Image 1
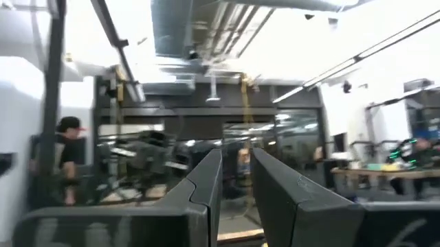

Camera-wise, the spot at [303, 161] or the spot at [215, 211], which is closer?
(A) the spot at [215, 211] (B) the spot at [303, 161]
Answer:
(A)
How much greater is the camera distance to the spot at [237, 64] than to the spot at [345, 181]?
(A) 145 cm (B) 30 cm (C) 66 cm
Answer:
(C)
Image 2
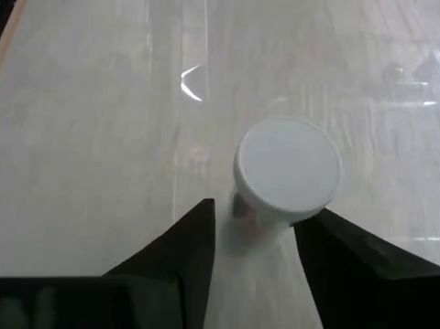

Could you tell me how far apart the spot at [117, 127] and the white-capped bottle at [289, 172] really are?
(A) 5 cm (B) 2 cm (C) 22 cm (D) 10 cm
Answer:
(D)
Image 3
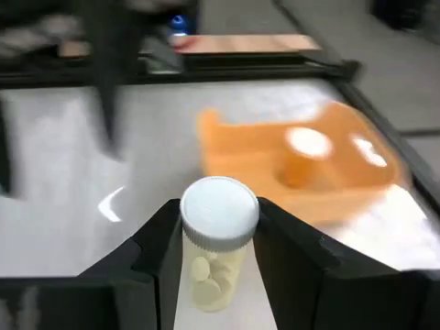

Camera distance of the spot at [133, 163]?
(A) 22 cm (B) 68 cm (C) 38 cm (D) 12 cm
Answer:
(C)
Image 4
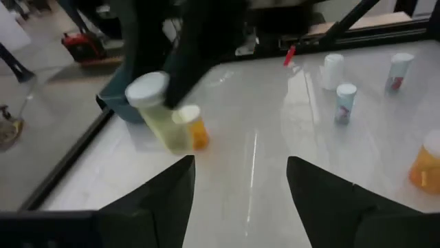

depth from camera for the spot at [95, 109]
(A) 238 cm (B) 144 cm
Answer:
(A)
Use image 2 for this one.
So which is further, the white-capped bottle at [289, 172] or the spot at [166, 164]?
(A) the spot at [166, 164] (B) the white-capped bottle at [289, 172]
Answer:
(A)
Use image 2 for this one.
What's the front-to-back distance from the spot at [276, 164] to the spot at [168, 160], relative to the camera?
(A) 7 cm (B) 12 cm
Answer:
(A)
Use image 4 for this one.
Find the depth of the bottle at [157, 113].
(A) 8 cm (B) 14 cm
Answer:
(B)
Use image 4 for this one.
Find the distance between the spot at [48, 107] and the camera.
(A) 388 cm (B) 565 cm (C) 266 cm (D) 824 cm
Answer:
(C)
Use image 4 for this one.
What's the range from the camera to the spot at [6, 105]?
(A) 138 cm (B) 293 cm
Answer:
(B)
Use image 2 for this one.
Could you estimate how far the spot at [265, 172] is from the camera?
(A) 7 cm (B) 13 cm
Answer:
(A)
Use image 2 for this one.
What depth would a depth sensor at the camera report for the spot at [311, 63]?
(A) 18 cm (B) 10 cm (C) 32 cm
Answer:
(A)
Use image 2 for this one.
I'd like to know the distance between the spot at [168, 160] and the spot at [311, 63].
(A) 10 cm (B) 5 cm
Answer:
(A)
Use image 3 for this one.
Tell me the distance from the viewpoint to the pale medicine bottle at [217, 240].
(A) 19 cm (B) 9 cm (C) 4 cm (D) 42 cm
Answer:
(B)
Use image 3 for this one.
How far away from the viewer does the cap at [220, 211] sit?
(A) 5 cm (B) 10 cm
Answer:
(B)
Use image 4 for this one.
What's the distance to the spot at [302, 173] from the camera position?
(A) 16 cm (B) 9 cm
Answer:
(B)
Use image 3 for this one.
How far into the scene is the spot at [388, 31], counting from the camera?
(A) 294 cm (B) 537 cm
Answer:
(A)
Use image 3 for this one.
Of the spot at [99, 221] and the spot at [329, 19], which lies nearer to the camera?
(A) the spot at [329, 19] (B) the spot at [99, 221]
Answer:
(B)
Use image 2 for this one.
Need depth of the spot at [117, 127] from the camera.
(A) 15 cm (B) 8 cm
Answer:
(A)
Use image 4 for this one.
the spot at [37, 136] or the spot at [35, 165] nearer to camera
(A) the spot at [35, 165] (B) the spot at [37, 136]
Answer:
(A)
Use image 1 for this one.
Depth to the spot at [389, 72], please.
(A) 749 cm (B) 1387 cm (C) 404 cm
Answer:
(C)
